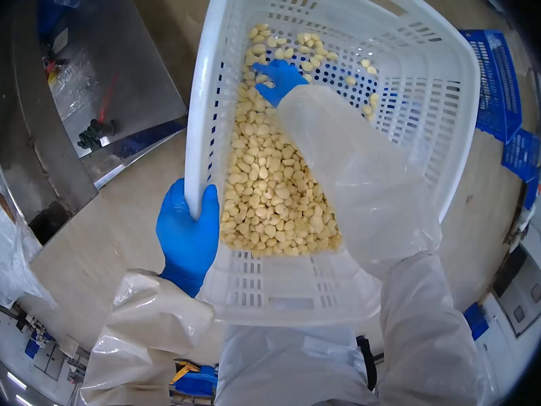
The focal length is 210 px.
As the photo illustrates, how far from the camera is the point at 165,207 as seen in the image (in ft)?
0.715

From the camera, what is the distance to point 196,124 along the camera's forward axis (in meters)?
0.182

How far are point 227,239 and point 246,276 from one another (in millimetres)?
111

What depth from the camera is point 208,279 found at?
0.404 meters

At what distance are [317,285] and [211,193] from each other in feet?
1.156

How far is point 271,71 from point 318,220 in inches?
13.75

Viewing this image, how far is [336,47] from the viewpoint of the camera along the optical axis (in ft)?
1.277

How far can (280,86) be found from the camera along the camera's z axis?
340 mm

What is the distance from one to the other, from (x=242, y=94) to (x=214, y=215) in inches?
12.67

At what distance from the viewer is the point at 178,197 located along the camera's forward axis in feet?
0.703

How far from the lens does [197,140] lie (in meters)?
0.189

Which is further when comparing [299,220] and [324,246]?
[324,246]

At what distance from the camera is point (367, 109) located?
1.533 feet

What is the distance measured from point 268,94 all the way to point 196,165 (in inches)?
9.06

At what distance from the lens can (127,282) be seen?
0.630ft

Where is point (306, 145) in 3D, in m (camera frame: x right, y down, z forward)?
(0.058, -0.092, 0.320)

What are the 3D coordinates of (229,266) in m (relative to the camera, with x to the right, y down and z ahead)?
(-0.092, 0.146, 0.454)

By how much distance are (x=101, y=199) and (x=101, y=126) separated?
0.602 metres

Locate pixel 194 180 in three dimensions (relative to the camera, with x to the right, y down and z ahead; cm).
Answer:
(-7.9, -2.4, 20.7)

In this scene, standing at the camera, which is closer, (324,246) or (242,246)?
(242,246)
